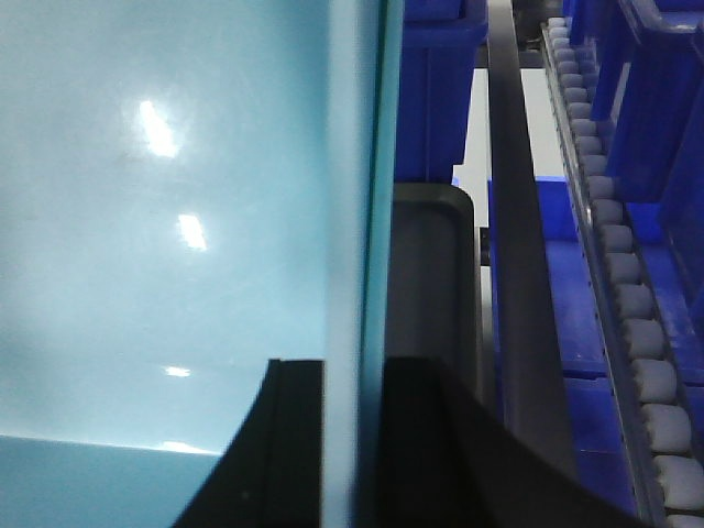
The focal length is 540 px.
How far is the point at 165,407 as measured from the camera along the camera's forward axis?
21.5 centimetres

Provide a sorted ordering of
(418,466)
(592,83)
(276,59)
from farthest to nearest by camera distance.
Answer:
1. (592,83)
2. (276,59)
3. (418,466)

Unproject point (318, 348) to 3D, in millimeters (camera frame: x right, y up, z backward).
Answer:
(-12, -37, -196)

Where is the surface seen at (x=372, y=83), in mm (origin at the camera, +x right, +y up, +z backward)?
(3, 27, -89)

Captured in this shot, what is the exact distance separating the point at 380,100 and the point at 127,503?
7.50 inches

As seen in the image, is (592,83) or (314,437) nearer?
(314,437)

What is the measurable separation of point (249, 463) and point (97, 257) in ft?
0.464

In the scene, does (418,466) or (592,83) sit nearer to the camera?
(418,466)

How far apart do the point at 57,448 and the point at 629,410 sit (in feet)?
1.196

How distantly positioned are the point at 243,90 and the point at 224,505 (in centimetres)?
13.3

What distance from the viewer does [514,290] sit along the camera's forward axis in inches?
16.42

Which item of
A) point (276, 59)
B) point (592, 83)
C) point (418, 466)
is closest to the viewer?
point (418, 466)

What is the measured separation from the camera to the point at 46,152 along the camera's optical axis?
0.623ft

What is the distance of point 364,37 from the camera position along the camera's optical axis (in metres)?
0.083

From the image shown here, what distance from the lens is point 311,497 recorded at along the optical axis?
7.4 centimetres

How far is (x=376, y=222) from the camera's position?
92 mm

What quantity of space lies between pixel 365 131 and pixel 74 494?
0.651 ft

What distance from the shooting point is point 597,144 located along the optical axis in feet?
2.004

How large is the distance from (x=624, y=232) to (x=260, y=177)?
436mm

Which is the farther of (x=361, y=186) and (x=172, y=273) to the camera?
(x=172, y=273)

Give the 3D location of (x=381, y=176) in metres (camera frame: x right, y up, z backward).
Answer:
(0.005, 0.012, -0.092)

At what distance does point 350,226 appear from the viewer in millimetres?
85

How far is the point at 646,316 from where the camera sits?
440mm
